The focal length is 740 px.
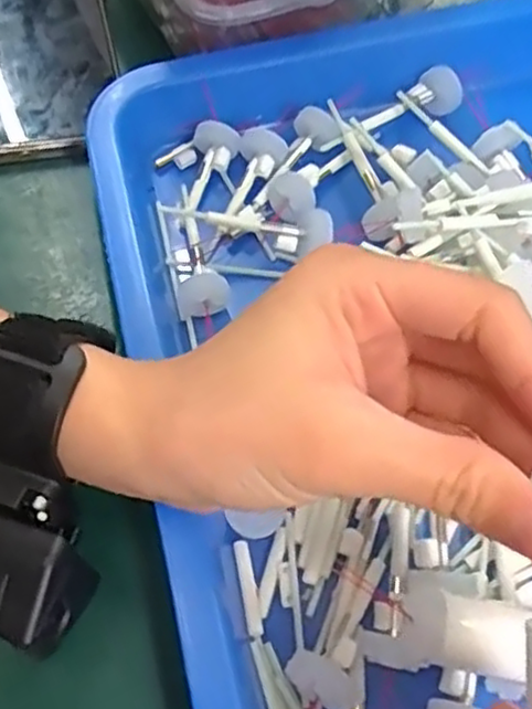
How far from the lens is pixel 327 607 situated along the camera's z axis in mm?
252

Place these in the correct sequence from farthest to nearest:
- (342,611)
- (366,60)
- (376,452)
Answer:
(366,60)
(342,611)
(376,452)

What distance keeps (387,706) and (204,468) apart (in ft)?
0.354

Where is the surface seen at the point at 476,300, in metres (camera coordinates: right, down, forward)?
(0.049, -0.013, 0.186)

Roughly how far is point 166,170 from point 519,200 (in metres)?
0.146

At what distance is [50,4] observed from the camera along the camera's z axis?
35.1 centimetres

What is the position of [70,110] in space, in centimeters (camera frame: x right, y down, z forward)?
(-9.1, -11.3, 32.8)

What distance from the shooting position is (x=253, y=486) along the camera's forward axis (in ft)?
0.616

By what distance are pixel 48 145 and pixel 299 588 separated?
0.214 m

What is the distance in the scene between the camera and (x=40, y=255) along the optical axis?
0.301 m

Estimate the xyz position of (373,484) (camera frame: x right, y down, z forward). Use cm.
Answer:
(2.4, 3.0, 18.0)

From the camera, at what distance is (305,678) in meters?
0.232

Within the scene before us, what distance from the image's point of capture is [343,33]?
0.332 meters

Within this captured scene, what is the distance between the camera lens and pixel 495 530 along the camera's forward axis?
0.579ft

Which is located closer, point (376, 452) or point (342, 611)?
point (376, 452)

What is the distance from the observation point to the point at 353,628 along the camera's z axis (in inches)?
9.57

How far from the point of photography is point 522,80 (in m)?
0.363

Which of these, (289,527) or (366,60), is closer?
(289,527)

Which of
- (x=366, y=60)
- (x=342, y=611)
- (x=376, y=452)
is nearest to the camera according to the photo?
(x=376, y=452)

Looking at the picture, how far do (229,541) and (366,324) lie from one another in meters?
0.105

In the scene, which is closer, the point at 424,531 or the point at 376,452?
the point at 376,452

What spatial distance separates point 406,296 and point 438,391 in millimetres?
38

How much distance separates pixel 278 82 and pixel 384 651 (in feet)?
0.761
